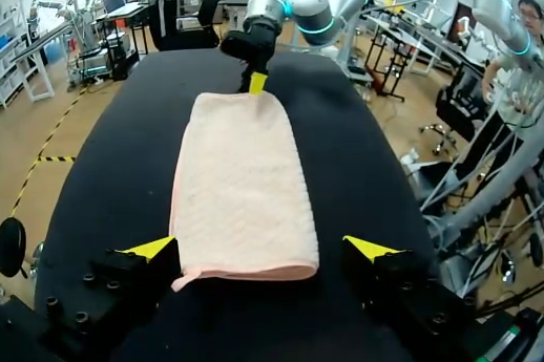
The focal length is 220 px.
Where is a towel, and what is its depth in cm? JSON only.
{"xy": [242, 185], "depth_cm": 30.0}
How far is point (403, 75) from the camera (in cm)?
241.8
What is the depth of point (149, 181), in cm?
32.6
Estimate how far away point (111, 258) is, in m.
0.066
